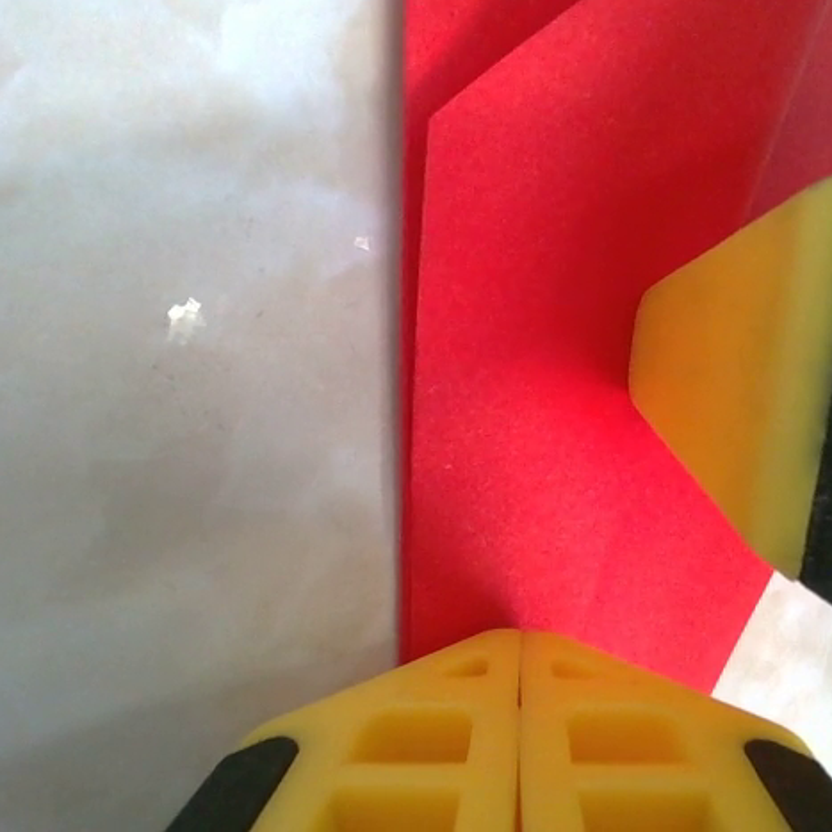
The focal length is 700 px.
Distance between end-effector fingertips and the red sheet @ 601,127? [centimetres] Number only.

7.3

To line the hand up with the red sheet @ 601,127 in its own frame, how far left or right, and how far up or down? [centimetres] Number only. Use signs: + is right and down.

1.1, -6.5

